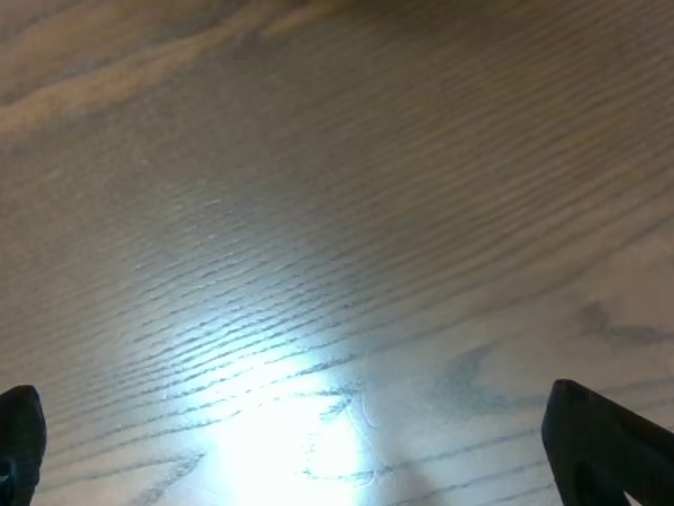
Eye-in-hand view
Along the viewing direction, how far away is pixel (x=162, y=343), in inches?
10.0 in
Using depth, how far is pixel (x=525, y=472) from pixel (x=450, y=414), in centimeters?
5.6 cm
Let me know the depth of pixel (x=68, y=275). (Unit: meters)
0.241 m
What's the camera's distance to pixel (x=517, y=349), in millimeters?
272 mm
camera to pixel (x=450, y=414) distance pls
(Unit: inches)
10.9 in
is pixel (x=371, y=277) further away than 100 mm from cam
yes
